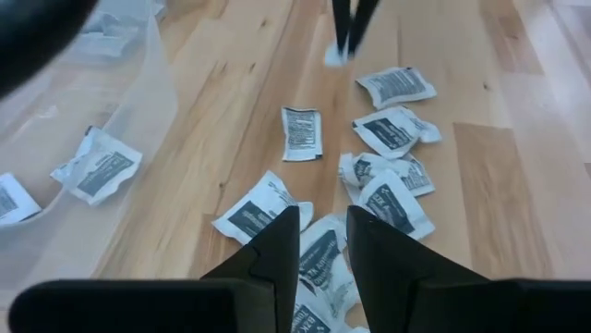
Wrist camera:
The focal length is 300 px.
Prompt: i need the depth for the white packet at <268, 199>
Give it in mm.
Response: About 196 millimetres from the camera.

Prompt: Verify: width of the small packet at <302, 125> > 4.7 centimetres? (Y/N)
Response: N

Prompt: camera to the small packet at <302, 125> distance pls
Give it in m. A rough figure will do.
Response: Roughly 0.23 metres.

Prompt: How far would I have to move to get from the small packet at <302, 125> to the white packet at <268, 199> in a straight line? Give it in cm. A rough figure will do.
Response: ~7 centimetres

